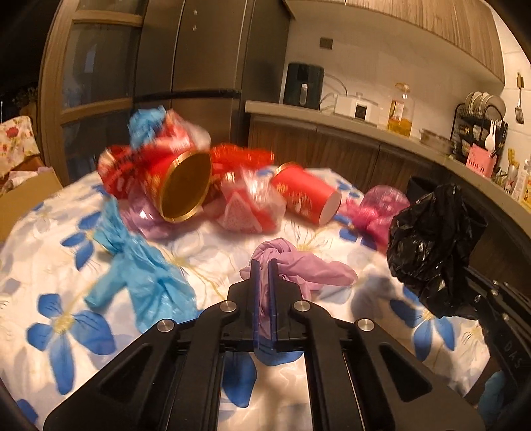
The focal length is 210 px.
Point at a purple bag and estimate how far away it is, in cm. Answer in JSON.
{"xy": [299, 266], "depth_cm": 12.6}
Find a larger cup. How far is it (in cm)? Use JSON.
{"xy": [186, 185], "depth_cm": 22.6}
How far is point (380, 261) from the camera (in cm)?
22.4
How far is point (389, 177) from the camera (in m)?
0.803
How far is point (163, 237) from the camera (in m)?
0.211
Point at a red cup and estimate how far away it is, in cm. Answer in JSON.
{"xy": [305, 195], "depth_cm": 25.3}
